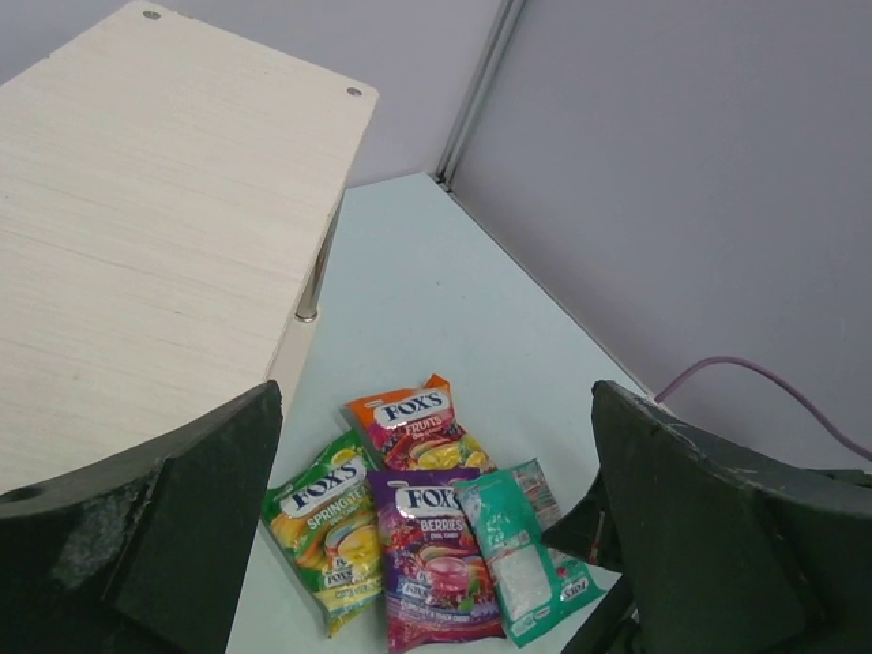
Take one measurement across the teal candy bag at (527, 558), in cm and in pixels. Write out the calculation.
Real size ≈ 16.6 cm
Endpoints: (485, 476), (559, 621)
Size in pixels = √((559 − 485)² + (621 − 476)²) = 163 px
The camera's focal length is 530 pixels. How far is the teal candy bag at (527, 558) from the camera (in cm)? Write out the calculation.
Distance from the camera = focal length × real size / size in pixels = 530 × 16.6 / 163 = 54.0 cm
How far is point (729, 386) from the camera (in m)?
0.815
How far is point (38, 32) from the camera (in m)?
0.466
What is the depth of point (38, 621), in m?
0.063
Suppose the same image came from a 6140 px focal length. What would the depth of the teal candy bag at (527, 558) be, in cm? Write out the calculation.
Distance from the camera = focal length × real size / size in pixels = 6140 × 16.6 / 163 = 625.3 cm
